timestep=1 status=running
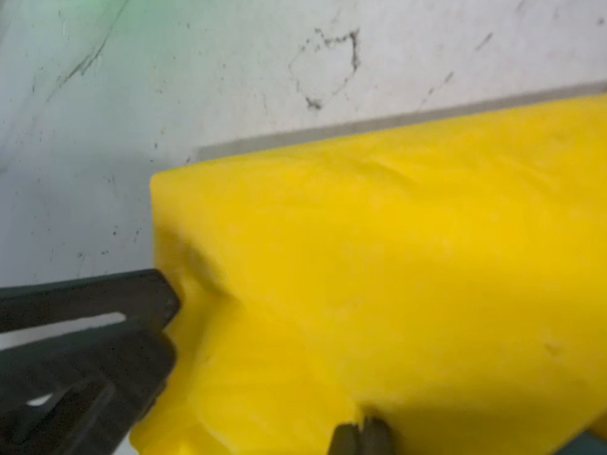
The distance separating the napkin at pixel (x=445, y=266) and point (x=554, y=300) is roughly 2.0 cm.
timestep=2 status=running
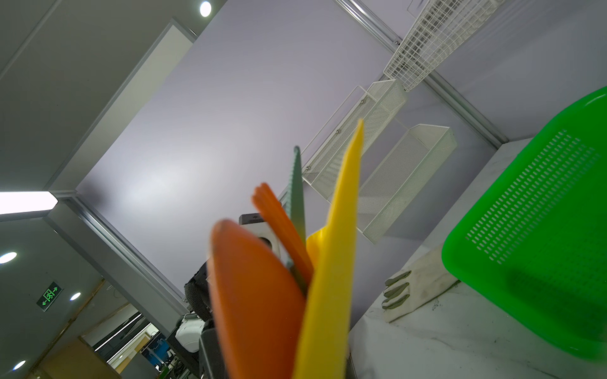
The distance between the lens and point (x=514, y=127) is 59.2 cm.
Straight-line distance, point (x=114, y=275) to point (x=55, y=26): 140.3 cm.
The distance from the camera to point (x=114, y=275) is 83.4 cm.
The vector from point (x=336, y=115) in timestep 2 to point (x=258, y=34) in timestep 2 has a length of 35.0 cm.
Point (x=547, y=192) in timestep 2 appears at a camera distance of 36.6 cm.
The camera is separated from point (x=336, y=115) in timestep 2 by 67.0 cm.
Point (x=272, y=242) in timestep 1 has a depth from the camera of 10.9 cm.
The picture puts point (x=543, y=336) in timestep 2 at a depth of 21.1 cm.
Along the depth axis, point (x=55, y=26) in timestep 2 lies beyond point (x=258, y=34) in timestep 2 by 52.5 cm.
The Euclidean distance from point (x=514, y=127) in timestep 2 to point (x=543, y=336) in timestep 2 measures 59.7 cm.
